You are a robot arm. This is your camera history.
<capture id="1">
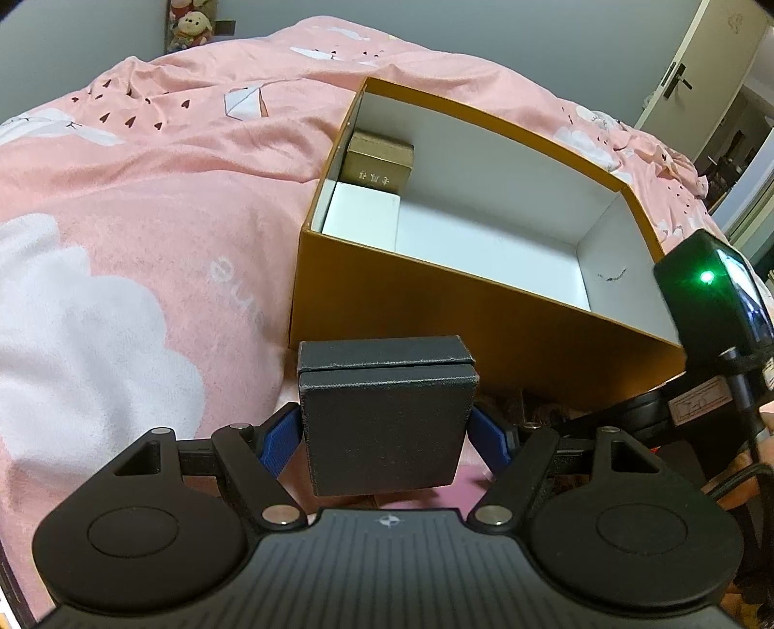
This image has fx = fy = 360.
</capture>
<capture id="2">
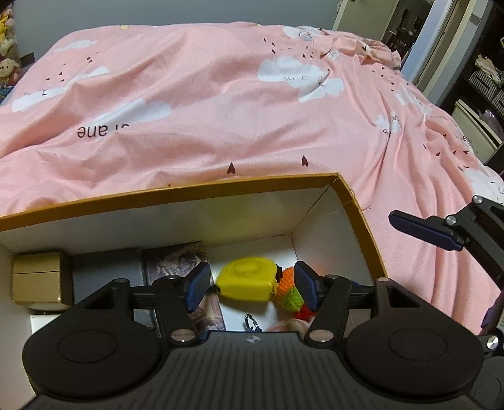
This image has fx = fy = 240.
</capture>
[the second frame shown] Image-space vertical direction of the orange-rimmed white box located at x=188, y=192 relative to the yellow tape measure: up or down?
up
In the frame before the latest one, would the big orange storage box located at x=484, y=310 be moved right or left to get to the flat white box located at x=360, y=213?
left
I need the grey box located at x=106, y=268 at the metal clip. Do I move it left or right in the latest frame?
right
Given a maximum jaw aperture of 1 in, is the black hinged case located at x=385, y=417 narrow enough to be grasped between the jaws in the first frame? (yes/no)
no
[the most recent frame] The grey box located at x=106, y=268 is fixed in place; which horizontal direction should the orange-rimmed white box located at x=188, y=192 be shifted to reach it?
left
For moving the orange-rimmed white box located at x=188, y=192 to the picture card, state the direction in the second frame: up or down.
down
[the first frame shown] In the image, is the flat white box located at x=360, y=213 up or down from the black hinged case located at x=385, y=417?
up
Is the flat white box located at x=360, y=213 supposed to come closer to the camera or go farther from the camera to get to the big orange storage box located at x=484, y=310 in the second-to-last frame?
closer
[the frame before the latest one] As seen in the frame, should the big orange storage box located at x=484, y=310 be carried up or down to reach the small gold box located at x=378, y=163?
up
